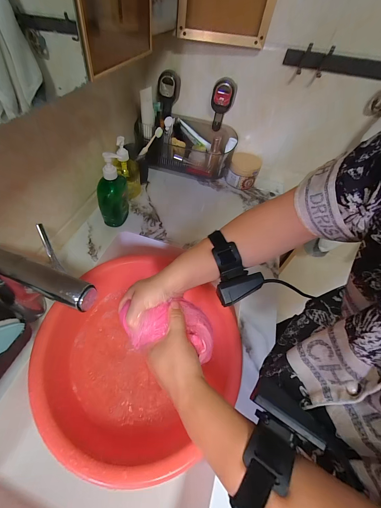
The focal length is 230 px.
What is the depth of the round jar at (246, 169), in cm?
73.5
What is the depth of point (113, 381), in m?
0.39
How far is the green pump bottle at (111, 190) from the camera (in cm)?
54.9
